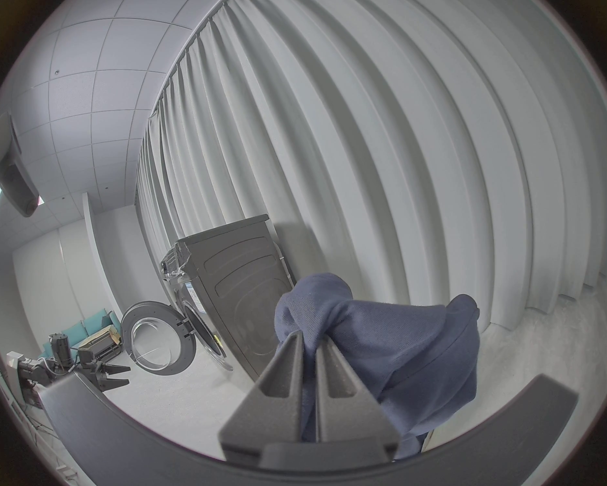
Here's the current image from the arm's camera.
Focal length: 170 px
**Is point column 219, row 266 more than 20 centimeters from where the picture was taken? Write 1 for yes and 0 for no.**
1

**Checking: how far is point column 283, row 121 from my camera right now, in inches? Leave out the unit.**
26.3

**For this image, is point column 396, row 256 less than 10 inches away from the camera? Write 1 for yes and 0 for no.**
0

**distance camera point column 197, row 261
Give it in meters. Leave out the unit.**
0.465

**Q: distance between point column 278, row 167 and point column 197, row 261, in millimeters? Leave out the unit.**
603

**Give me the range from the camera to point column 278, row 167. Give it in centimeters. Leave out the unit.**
82.1

